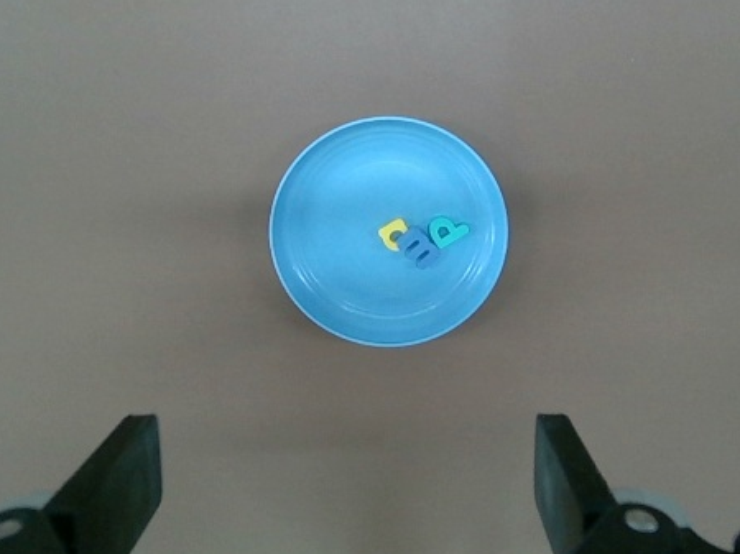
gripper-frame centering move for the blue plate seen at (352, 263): left 22 mm, then down 37 mm
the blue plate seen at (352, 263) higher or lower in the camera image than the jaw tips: higher
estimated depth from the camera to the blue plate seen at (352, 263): 550 mm
